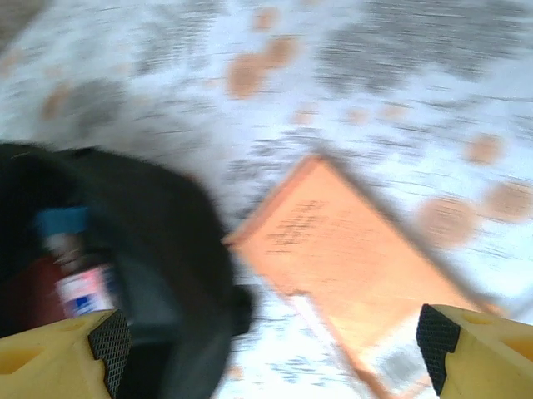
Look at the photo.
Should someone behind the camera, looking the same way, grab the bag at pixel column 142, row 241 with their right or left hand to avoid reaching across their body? left
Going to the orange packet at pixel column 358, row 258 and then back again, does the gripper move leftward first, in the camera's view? no
